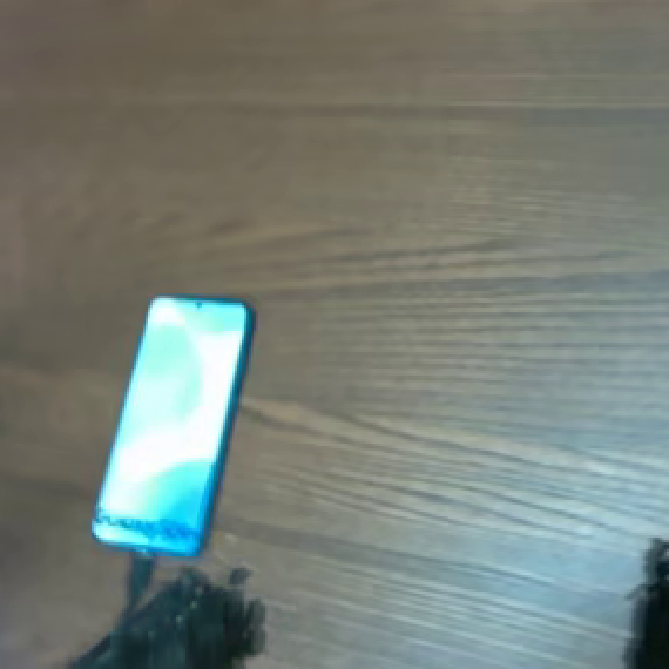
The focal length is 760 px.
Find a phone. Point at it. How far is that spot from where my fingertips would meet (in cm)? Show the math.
Where the fingertips would meet: pixel (440, 616), depth: about 9.5 cm
Phone: pixel (158, 494), depth: about 46.3 cm
Ahead = object depth - fingertip depth = 46.3 - 9.5 = 36.8 cm
Right of the fingertips: about -17.2 cm
Down from the fingertips: about 6.1 cm
Straight-line distance = sqrt(ahead^2 + right^2 + down^2) = sqrt(36.8^2 + (-17.2)^2 + 6.1^2) = 41.1 cm
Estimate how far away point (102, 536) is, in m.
0.467
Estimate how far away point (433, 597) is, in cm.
41.6
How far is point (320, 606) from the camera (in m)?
0.428
